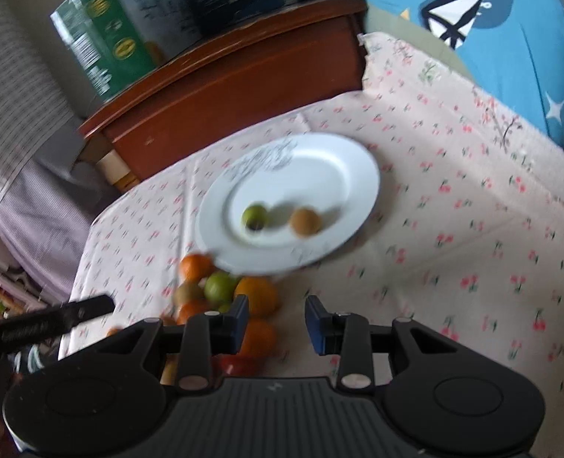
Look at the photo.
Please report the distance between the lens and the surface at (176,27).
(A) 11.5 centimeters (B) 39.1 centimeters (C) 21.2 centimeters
B
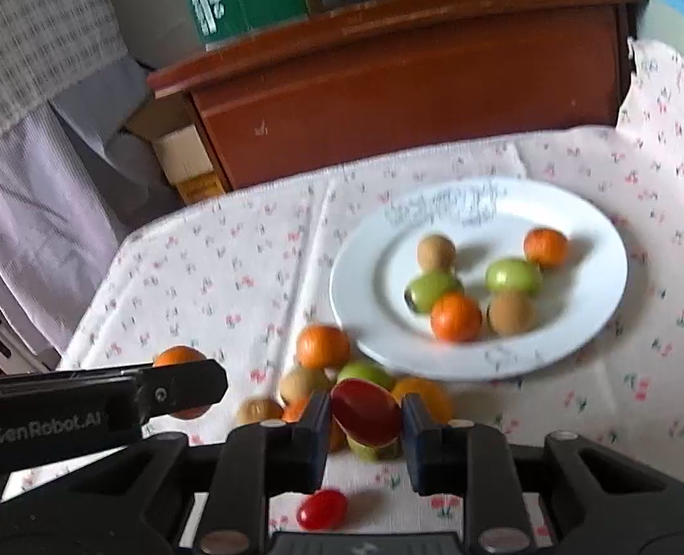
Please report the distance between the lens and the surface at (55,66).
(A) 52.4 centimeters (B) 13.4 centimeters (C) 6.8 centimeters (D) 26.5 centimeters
A
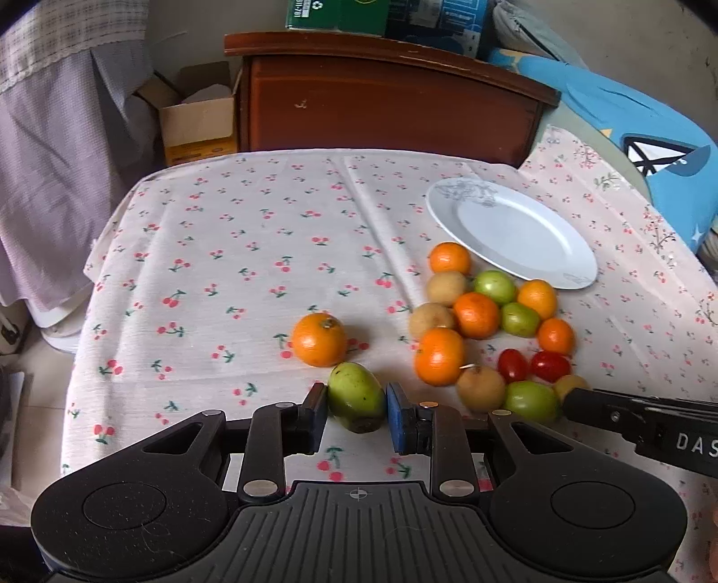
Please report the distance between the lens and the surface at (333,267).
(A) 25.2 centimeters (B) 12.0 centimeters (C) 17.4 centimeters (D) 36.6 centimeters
A
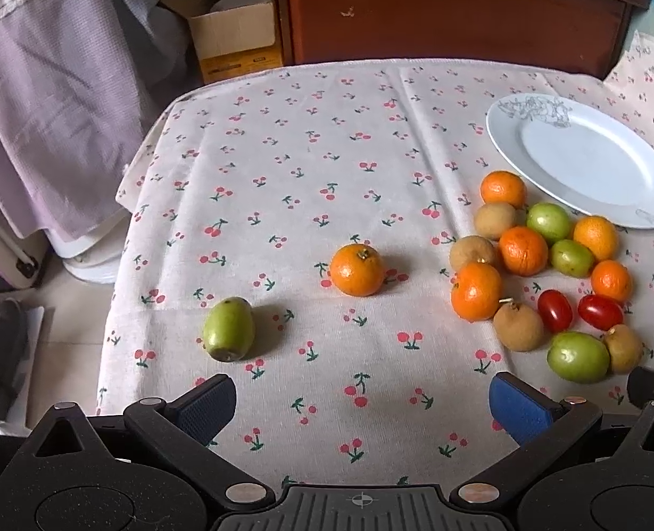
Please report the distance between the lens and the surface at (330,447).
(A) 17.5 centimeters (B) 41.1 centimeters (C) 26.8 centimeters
A
